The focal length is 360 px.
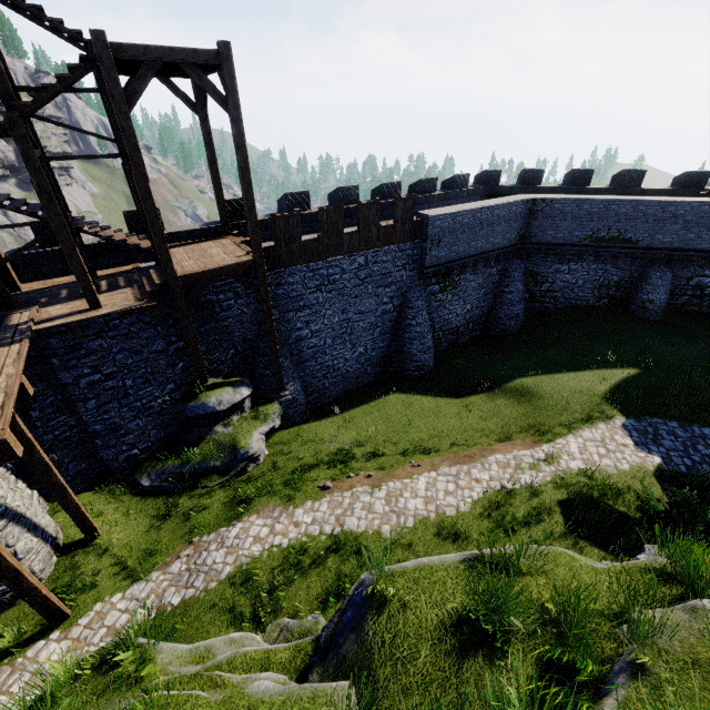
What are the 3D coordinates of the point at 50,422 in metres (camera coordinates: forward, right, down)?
(11.24, -9.64, 2.13)

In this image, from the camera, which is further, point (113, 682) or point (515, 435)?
point (515, 435)

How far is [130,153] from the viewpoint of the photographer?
9570mm

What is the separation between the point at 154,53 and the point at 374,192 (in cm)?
1352

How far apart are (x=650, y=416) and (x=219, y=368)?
1798cm

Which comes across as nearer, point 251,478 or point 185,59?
point 185,59

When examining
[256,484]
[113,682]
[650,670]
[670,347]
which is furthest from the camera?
[670,347]

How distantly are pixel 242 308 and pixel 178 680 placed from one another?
39.3ft

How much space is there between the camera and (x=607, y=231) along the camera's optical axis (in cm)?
2094

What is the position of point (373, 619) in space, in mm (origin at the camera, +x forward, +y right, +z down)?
(5066, 261, 3776)

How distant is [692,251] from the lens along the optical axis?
67.8 feet

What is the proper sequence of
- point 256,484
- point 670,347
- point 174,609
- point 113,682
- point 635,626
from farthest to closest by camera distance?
1. point 670,347
2. point 256,484
3. point 174,609
4. point 113,682
5. point 635,626

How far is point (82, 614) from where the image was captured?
9.38 m

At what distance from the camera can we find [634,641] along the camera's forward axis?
4.51 metres

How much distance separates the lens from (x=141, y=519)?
12.0 meters

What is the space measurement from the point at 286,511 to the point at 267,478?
2425mm

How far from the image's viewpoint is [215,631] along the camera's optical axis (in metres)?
8.61

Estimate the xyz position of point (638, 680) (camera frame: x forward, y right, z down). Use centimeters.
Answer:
(400, 319, 367)

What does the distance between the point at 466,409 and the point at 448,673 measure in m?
13.2

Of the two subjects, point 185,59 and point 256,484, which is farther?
point 256,484

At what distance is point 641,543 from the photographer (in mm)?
10328

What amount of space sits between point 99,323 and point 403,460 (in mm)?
11552

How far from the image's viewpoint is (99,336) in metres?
11.3
